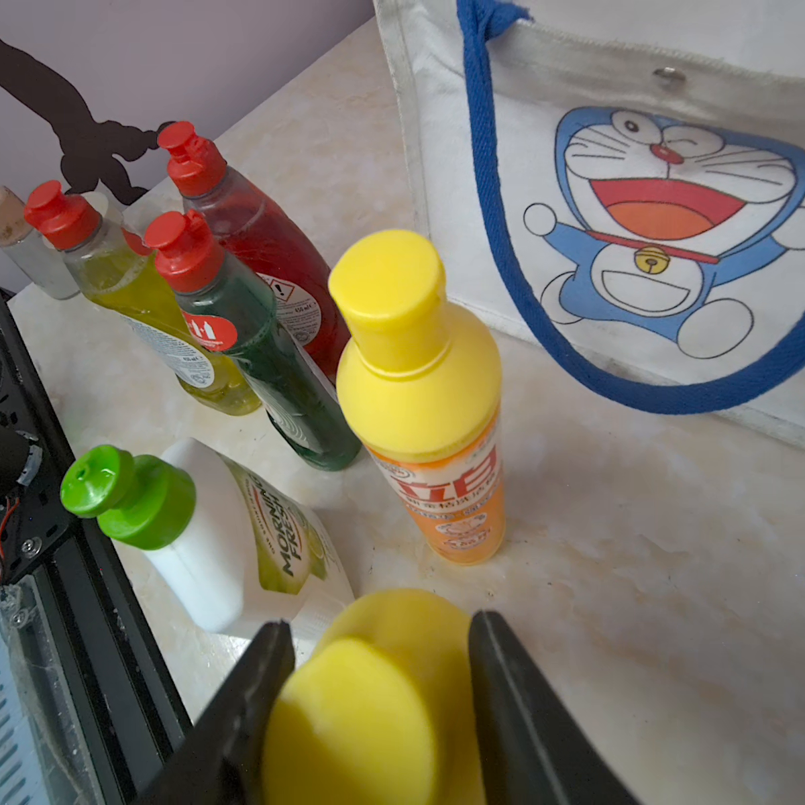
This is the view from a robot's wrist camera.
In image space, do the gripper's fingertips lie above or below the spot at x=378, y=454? In the photo, the gripper's fingertips are below the spot at x=378, y=454.
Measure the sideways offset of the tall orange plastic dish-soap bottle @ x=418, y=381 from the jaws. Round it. Looks like 1 centimetre to the right.
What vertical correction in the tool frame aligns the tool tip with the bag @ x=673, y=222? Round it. 5 centimetres up in the tool frame.
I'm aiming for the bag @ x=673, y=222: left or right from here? Right!
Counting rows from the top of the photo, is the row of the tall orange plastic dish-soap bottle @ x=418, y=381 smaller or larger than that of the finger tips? The row number is smaller for the tall orange plastic dish-soap bottle @ x=418, y=381.
